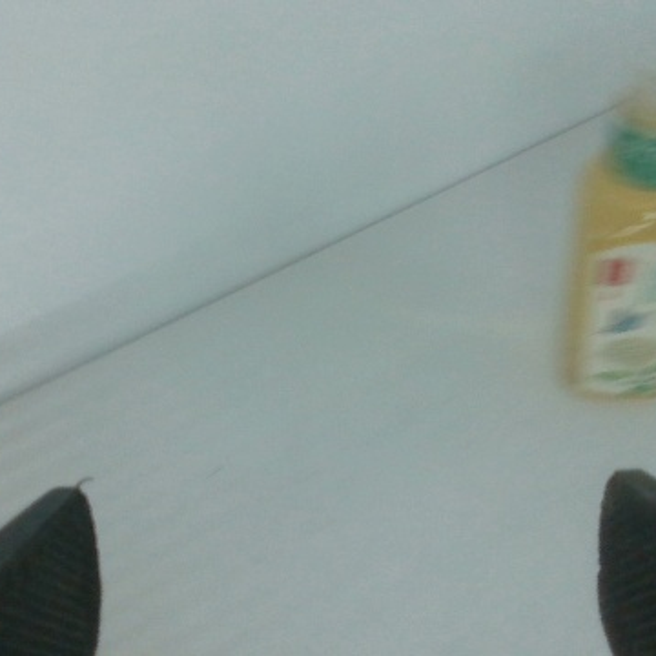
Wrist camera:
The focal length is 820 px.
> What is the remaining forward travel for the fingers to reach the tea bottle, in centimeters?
about 23.1 cm
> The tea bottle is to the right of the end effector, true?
yes
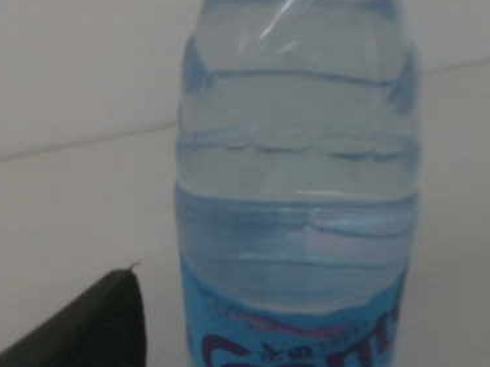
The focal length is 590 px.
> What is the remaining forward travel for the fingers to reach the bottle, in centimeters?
about 16.8 cm
